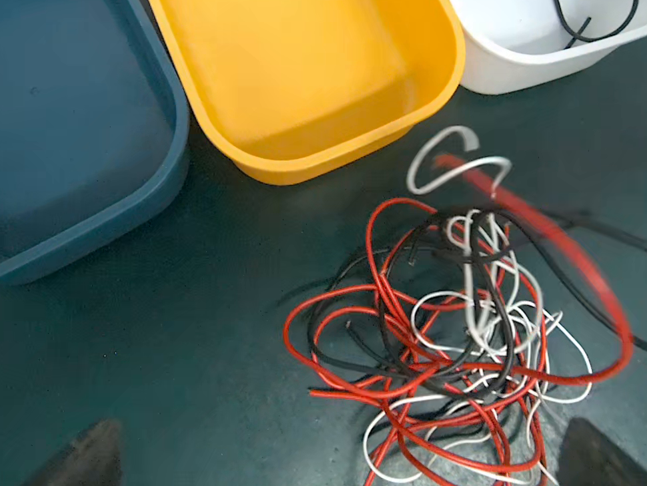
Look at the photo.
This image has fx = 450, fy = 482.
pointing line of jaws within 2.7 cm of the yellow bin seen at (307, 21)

No

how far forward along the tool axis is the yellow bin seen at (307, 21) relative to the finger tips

Around 28.5 cm forward.

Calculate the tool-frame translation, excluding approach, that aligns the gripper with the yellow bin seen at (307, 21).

It's 2.3 cm left and 4.7 cm up in the gripper's frame.

